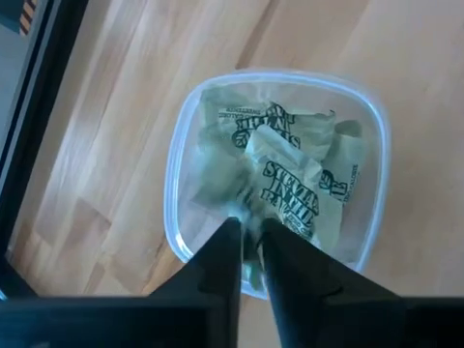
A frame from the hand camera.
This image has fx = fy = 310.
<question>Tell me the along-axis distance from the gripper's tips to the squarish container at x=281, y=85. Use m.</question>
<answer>0.027 m</answer>
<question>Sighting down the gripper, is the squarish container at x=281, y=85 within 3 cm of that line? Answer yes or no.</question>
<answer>no</answer>
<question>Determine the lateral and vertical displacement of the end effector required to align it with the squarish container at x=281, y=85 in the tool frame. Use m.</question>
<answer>right 0.012 m; up 0.047 m</answer>
